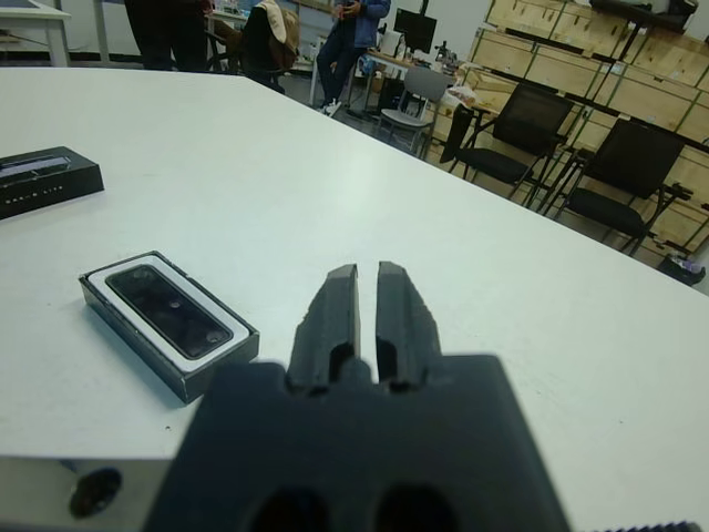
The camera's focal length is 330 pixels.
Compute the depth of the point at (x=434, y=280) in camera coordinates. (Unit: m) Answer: 0.326 metres
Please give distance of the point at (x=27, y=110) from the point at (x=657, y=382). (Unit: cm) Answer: 77.4 centimetres
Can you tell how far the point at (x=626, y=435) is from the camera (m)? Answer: 0.232 metres
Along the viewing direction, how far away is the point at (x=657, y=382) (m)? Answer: 0.286 metres
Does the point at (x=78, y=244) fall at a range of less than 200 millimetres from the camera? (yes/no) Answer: No
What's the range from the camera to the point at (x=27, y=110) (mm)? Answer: 406 millimetres
